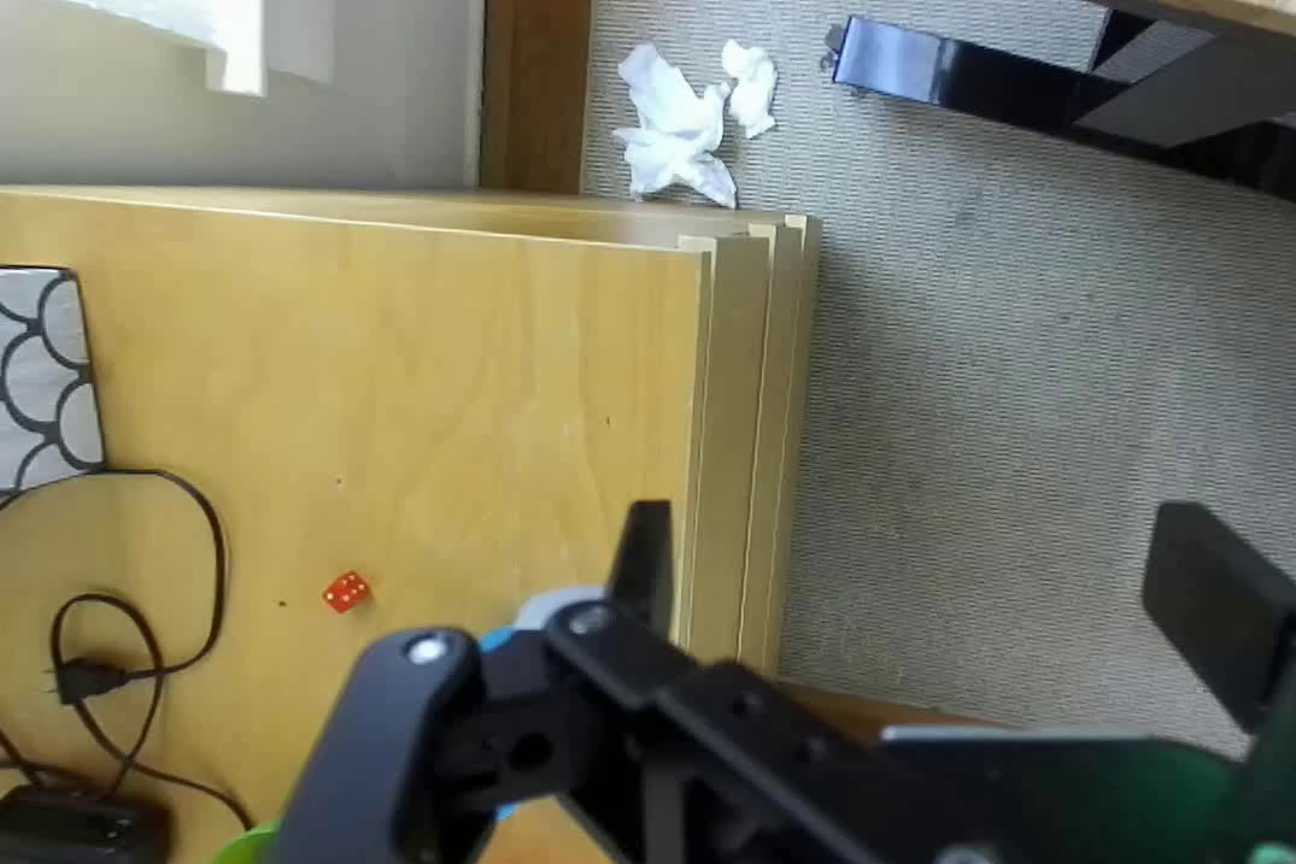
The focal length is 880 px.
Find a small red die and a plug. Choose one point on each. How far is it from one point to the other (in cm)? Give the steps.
Small red die: at (344, 592), depth ≈ 49.3 cm
Plug: at (87, 679), depth ≈ 53.0 cm
Difference across the image ≈ 18.0 cm
Depth difference = 53.0 - 49.3 = 3.7 cm
Distance = sqrt(difference across the image^2 + depth difference^2) = sqrt(18.0^2 + 3.7^2) = 18.4 cm
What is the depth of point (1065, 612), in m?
1.183
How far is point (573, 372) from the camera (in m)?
0.440
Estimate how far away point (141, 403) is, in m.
0.491
